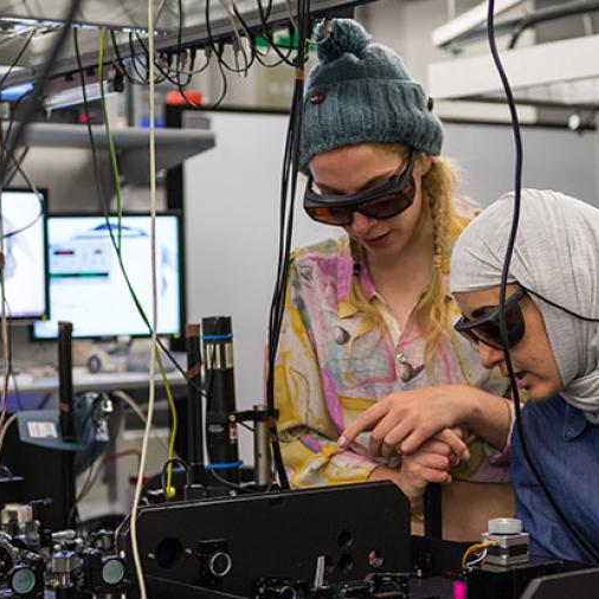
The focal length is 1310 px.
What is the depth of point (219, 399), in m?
1.573
